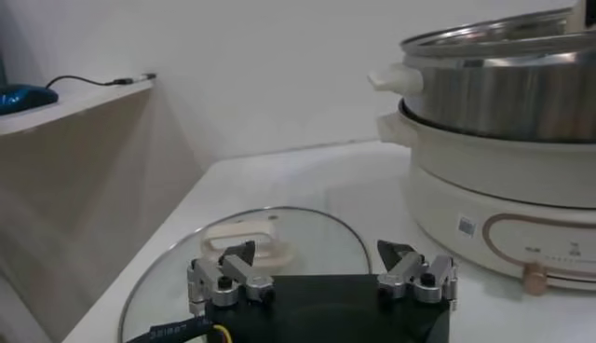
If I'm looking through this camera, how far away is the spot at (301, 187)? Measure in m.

About 0.543 m

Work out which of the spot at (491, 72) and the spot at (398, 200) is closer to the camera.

The spot at (491, 72)

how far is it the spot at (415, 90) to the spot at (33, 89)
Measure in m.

About 0.555 m

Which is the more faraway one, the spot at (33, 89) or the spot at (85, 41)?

The spot at (85, 41)

